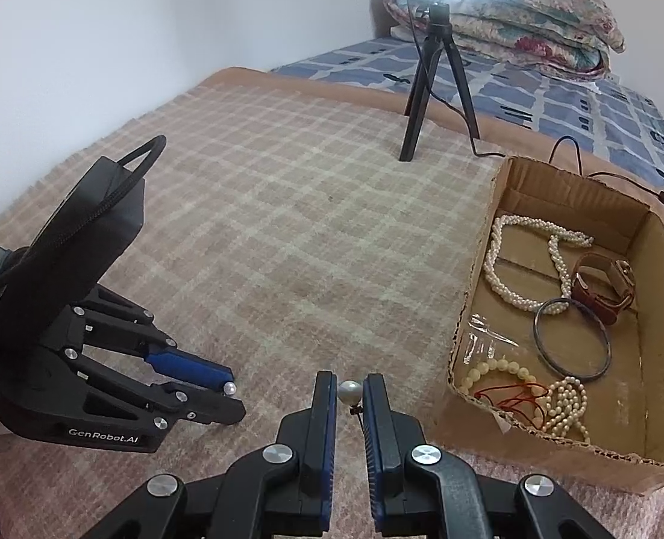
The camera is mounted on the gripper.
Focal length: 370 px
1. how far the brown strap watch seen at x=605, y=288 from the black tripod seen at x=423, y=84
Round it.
Around 30 centimetres
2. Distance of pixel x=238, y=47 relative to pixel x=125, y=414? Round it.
Around 80 centimetres
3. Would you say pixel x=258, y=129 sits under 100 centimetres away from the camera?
Yes
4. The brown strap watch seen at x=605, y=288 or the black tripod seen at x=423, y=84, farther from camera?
The black tripod
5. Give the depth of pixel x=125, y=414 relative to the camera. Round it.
Around 13 centimetres
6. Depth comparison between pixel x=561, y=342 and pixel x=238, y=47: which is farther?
Pixel x=238, y=47
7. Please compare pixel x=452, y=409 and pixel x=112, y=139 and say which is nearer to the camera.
Pixel x=452, y=409
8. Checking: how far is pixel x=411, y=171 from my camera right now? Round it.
Around 40 centimetres
